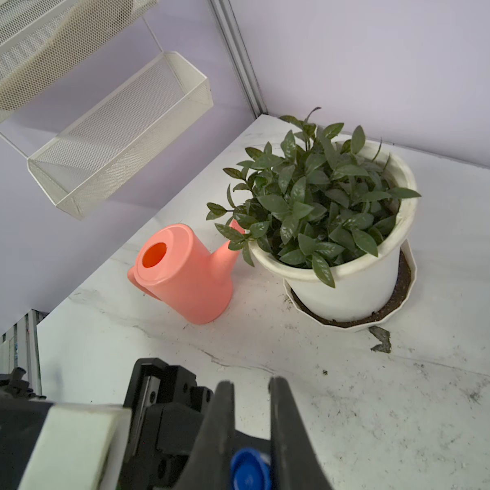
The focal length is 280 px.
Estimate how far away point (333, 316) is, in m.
0.322
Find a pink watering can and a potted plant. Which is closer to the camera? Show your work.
Pink watering can: at (184, 274), depth ≈ 34.7 cm
Potted plant: at (323, 218), depth ≈ 24.1 cm
Depths: 24.1 < 34.7
Closer to the camera: potted plant
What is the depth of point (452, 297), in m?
0.308
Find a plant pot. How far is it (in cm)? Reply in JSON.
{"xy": [375, 281], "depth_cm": 27.0}
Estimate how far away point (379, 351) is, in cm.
30.7
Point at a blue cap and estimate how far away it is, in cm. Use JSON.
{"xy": [250, 466], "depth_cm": 8.8}
